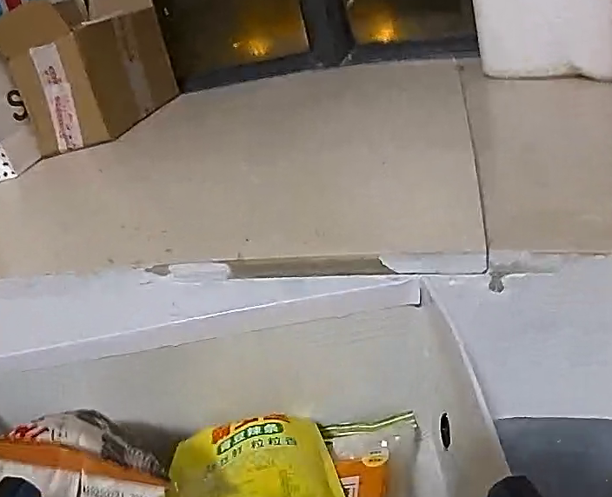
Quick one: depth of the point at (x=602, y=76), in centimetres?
51.1 centimetres

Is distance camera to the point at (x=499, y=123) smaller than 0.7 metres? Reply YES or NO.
YES

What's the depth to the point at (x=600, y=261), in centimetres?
24.1 centimetres

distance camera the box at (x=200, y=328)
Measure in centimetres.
27.4 centimetres

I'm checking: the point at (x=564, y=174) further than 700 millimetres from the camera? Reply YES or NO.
NO

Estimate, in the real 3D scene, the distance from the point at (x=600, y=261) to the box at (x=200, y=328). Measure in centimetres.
21.0 centimetres

